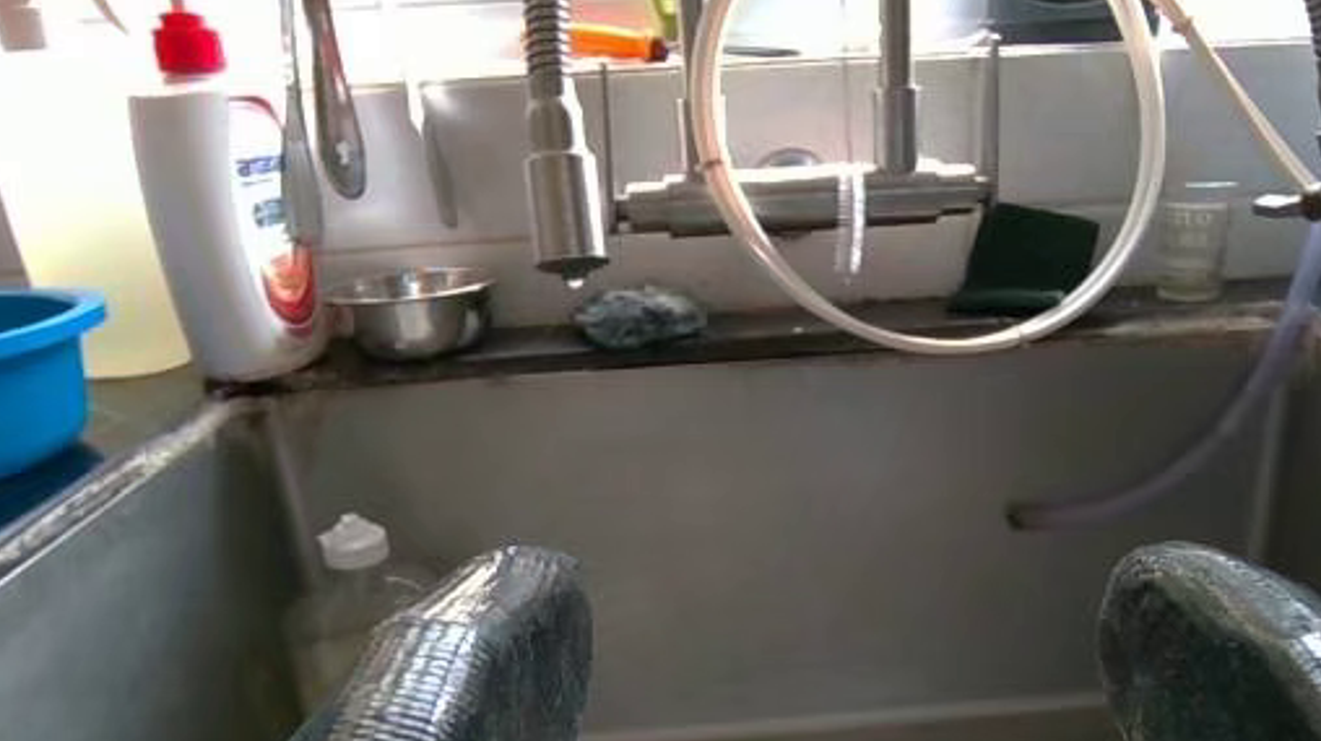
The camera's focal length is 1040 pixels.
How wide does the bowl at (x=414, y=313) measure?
6.7 cm

